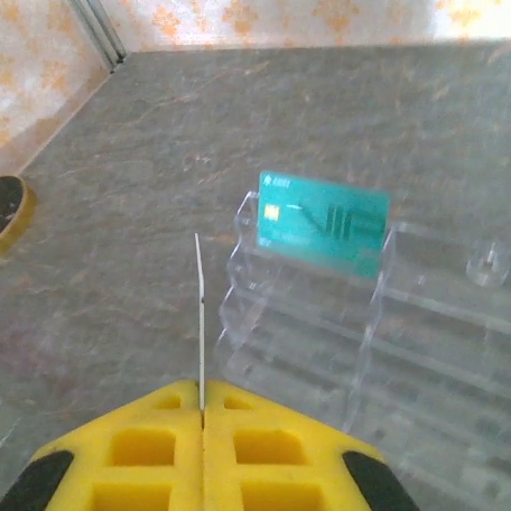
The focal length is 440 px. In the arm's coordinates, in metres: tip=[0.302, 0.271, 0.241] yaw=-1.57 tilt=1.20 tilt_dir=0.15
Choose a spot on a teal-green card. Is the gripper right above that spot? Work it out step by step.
Teal-green card: pixel (319, 222)
Going straight down, the gripper lands: below the image
Error right in the image ≈ 0.028 m
Error up in the image ≈ 0.156 m
Image right, in the arm's axes = (cos(yaw), sin(yaw)) = (cos(-1.57), sin(-1.57)) = (0.001, -1.000)
Image up, in the arm's axes = (-sin(yaw), cos(yaw)) = (1.000, 0.001)
Move = error right × image right + error up × image up = 0.028 × (0.001, -1.000) + 0.156 × (1.000, 0.001) = (0.156, -0.028) m
New position = tip + move = (0.302, 0.271) + (0.156, -0.028) = (0.458, 0.243) m
Length of the move = √(0.156² + (-0.028)²) = 0.158 m
Lined up (within 0.02 m)? 0.158 ≥ 0.02, so no
